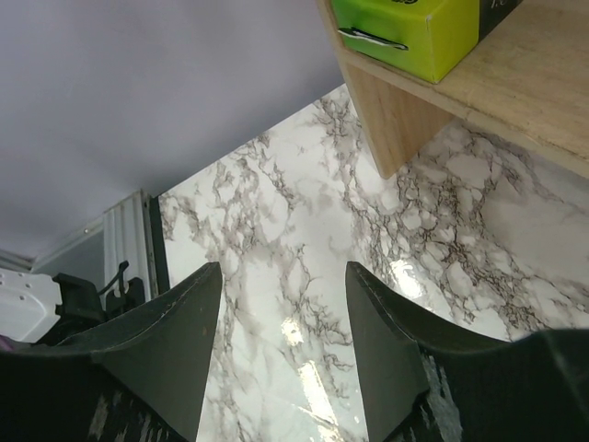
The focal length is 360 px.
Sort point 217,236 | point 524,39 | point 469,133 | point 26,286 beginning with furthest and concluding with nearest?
point 217,236, point 469,133, point 26,286, point 524,39

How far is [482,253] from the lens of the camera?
0.400m

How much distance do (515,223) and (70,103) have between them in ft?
2.045

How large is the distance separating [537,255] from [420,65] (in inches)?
9.96

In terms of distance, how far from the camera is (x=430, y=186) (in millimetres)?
463

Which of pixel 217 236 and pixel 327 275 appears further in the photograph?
pixel 217 236

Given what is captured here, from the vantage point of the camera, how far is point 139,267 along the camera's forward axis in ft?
1.992

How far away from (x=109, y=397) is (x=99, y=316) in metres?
0.458

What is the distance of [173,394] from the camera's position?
0.091m

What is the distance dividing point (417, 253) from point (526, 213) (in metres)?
0.127

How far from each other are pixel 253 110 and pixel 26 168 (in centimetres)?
38.9

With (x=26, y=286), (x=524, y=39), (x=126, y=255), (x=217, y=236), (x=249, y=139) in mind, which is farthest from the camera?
(x=249, y=139)

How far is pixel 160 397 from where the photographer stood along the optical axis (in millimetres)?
83

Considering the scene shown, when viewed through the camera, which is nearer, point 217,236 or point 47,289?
point 47,289

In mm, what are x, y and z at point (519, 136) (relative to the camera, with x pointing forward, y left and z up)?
(221, -137, 53)

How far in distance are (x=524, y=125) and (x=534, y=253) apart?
8.58 inches

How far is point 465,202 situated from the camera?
43.5cm

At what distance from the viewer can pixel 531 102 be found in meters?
0.223

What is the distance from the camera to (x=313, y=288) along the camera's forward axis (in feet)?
1.515

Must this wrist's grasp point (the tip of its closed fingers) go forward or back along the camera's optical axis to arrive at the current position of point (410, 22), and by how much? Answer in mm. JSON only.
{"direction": "forward", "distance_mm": 80}

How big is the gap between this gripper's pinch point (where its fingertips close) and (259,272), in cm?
36.5

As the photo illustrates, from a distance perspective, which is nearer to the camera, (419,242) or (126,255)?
(419,242)

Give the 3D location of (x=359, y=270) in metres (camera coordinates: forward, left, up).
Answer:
(0.130, -0.022, -0.017)

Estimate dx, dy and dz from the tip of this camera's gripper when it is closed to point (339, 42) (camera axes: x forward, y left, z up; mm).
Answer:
(165, -43, 177)

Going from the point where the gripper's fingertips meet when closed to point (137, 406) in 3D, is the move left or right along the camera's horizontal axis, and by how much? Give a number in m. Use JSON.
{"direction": "left", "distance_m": 0.026}

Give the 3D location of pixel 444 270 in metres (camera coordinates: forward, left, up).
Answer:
(0.408, -0.168, -0.054)

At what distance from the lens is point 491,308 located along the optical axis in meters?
0.371
